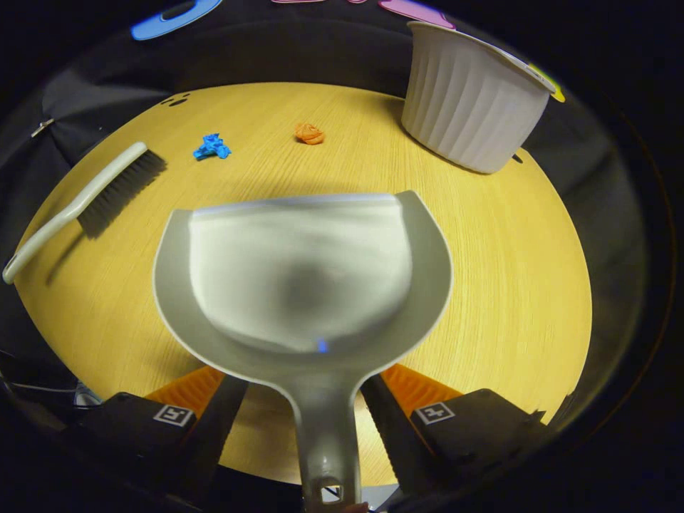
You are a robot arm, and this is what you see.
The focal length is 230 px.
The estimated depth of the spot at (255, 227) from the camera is 17 centimetres.
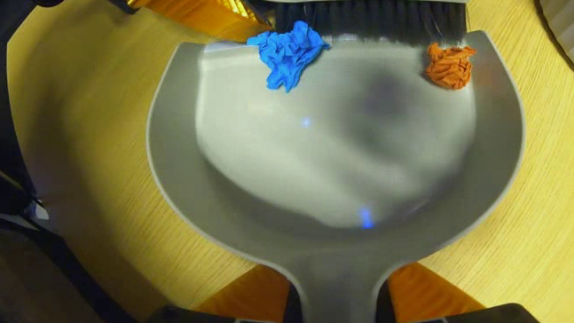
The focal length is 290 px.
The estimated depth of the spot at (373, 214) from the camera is 16 centimetres.
